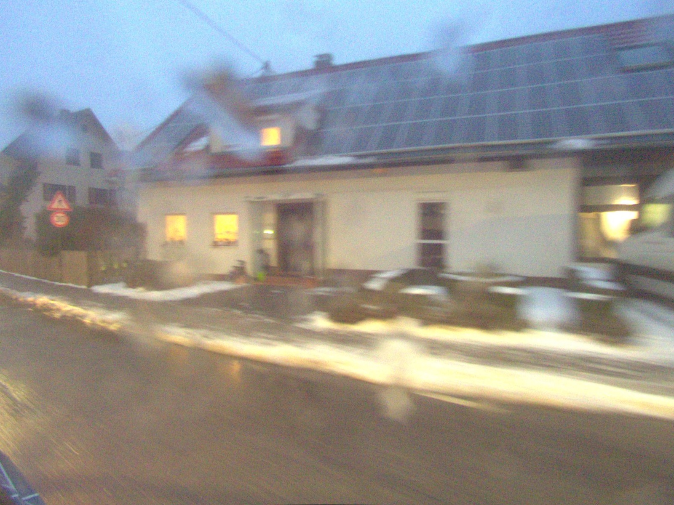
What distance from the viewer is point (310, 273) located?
12.3 metres

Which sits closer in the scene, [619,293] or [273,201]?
[619,293]

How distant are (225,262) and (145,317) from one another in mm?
5944

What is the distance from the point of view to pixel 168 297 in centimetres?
1130

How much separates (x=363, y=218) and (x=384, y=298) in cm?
591

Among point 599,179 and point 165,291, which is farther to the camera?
point 165,291

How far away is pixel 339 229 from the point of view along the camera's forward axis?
13.1 metres

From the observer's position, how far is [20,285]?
16.2 metres

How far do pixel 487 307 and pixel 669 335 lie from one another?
2.59 meters

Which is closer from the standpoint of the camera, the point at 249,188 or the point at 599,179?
the point at 599,179

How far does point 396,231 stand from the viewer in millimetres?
12524

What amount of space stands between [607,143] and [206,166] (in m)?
11.7

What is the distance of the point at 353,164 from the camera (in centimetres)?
1217

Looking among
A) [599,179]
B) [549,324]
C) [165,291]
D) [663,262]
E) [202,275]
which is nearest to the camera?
[549,324]

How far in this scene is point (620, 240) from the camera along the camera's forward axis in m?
9.38

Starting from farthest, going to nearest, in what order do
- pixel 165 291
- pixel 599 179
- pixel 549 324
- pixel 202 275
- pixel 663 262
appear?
1. pixel 202 275
2. pixel 165 291
3. pixel 599 179
4. pixel 663 262
5. pixel 549 324

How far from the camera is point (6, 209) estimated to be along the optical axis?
2748 centimetres

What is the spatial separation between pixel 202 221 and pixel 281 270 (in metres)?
3.49

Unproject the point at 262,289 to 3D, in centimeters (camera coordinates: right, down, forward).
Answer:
(-222, 106, 1248)

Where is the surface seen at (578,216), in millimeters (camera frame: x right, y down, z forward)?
(6162, -889, 10846)

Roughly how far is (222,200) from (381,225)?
5775 mm

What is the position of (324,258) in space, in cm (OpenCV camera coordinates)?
(-38, 18, 1304)

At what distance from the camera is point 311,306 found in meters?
8.95
